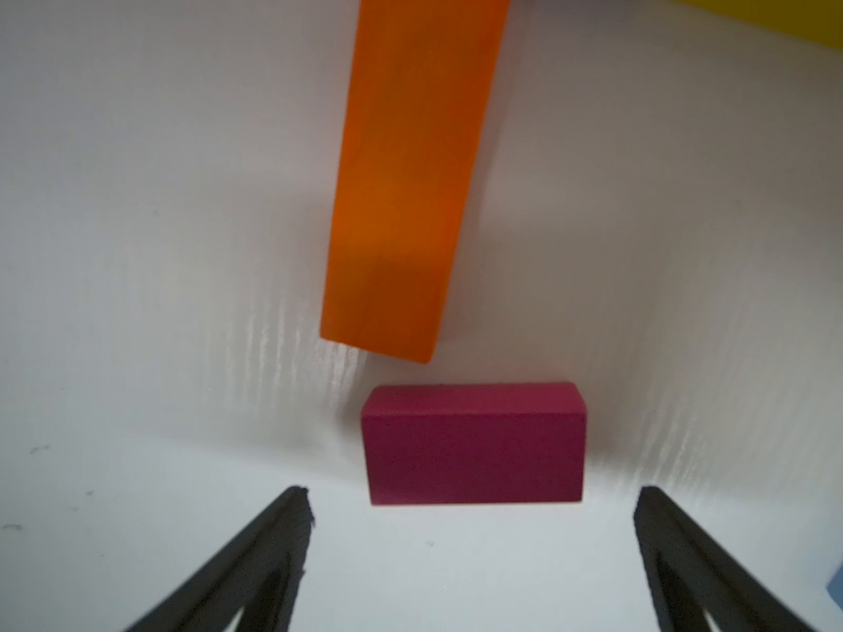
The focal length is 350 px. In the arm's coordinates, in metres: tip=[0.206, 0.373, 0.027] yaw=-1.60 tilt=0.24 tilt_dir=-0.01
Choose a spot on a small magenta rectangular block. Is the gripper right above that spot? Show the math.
Small magenta rectangular block: at (472, 443)
Going straight down, the gripper lands at: (469, 500)
Gap right in the image ≈ 0.002 m
Gap up in the image ≈ 0.016 m
Image right, in the arm's axes = (cos(yaw), sin(yaw)) = (cos(-1.60), sin(-1.60)) = (-0.029, -1.000)
Image up, in the arm's axes = (-sin(yaw), cos(yaw)) = (1.000, -0.029)
Move = gap right · image right + gap up · image up = 0.002 · (-0.029, -1.000) + 0.016 · (1.000, -0.029) = (0.016, -0.002) m
New position = tip + move = (0.206, 0.373) + (0.016, -0.002) = (0.222, 0.371) m
Distance to move = √(0.016² + (-0.002)²) = 0.016 m
Lined up (within 0.02 m)? 0.016 < 0.02, so yes
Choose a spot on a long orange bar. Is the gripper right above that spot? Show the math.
Long orange bar: at (405, 180)
Going straight down, the gripper lands at: (469, 500)
Gap right in the image ≈ -0.014 m
Gap up in the image ≈ 0.080 m
Image right, in the arm's axes = (cos(yaw), sin(yaw)) = (cos(-1.60), sin(-1.60)) = (-0.029, -1.000)
Image up, in the arm's axes = (-sin(yaw), cos(yaw)) = (1.000, -0.029)
Move = gap right · image right + gap up · image up = -0.014 · (-0.029, -1.000) + 0.080 · (1.000, -0.029) = (0.080, 0.012) m
New position = tip + move = (0.206, 0.373) + (0.080, 0.012) = (0.286, 0.385) m
Distance to move = √(0.080² + 0.012²) = 0.081 m
Lined up (within 0.02 m)? 0.081 ≥ 0.02, so no
